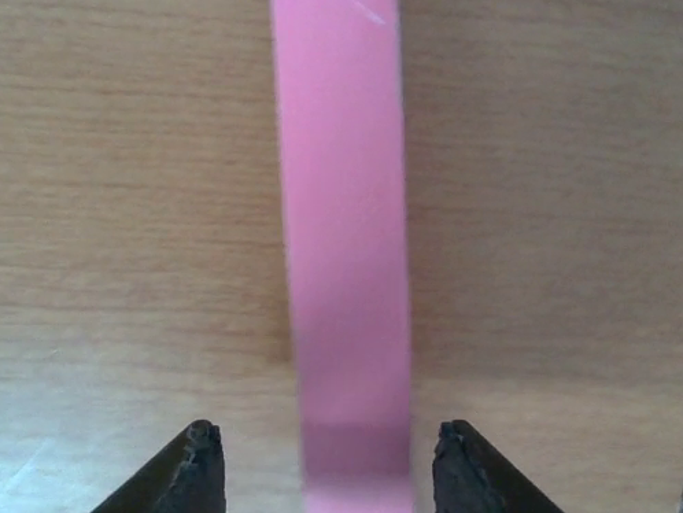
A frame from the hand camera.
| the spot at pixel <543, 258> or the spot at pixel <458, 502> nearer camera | spot at pixel <458, 502> |
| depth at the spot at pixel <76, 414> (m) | 0.115 |
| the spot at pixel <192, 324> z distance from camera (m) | 0.113 |
